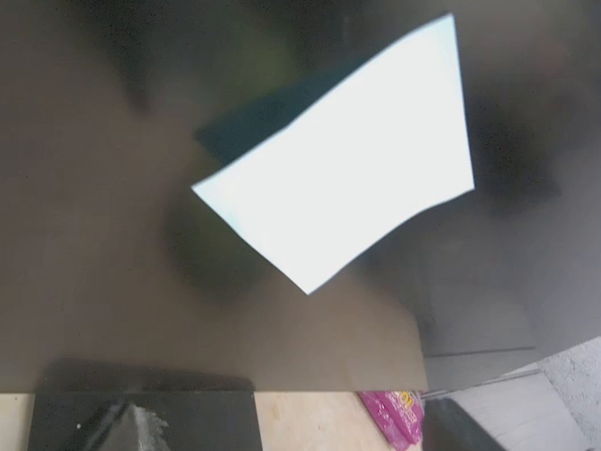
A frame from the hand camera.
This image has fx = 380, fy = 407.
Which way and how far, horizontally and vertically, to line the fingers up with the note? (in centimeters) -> 2.7 cm right, 3.8 cm up
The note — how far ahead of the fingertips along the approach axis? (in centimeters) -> ~5.3 cm
